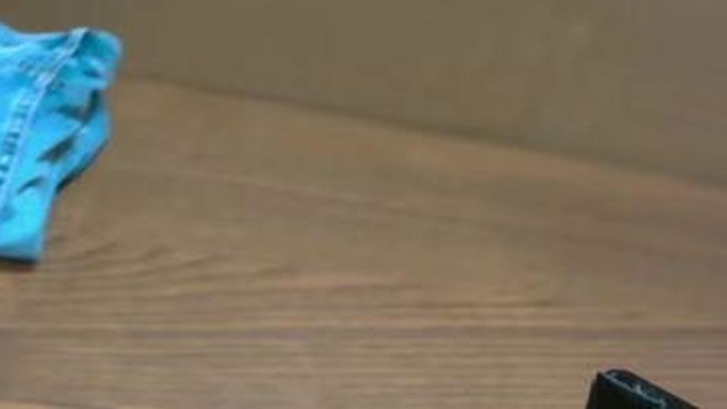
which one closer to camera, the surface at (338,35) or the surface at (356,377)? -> surface at (356,377)
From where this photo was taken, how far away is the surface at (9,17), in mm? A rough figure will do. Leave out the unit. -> 529
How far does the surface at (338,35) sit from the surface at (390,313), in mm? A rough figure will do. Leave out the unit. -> 301
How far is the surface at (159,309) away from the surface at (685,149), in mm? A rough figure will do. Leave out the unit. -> 645
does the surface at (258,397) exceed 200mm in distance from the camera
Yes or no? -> yes
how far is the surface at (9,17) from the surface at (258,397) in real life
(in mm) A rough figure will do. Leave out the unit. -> 421
